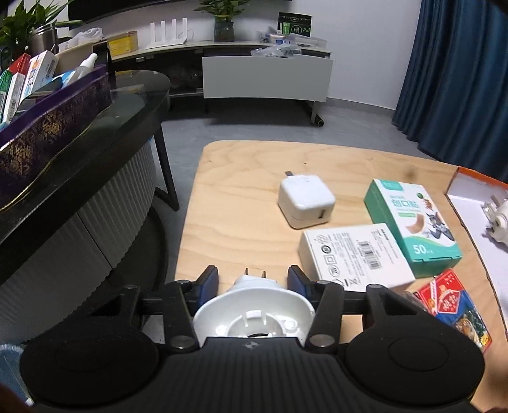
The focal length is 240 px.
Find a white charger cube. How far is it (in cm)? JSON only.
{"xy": [305, 200], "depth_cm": 19.3}
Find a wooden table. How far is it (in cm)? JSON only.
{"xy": [248, 165], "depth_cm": 27.2}
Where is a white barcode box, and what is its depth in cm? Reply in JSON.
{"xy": [356, 256], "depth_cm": 15.6}
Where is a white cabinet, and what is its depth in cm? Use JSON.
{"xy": [267, 78], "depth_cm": 96.1}
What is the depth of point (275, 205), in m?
0.23
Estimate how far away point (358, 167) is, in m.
0.29
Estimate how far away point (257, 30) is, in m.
1.11
